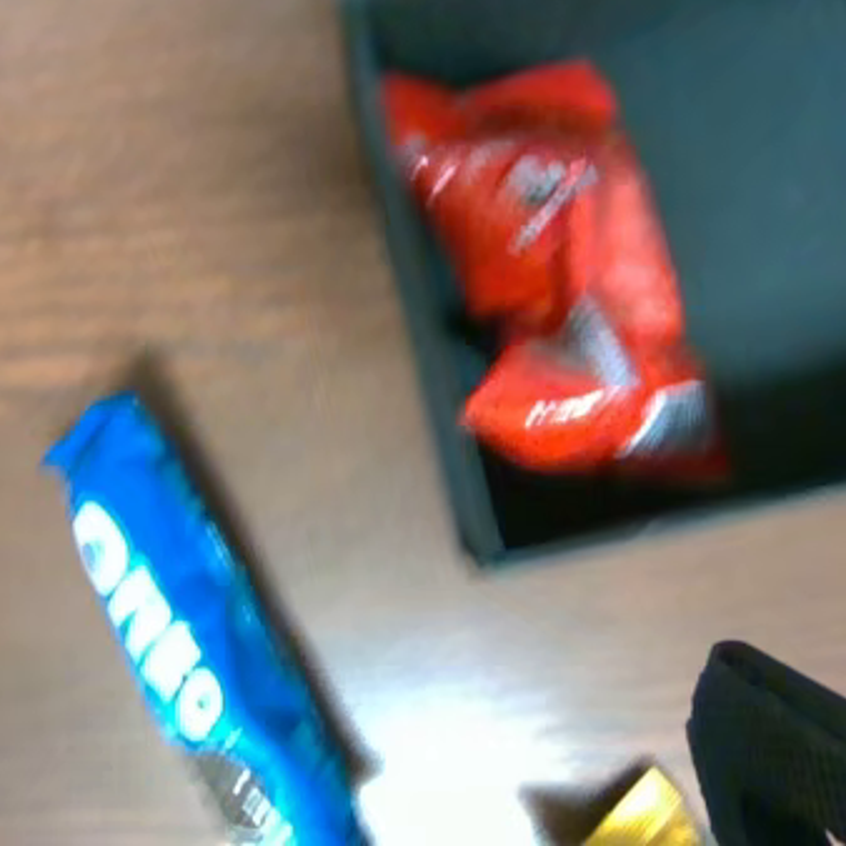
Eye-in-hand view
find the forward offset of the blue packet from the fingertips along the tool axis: 13.0 cm
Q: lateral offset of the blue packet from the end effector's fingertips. 3.1 cm left
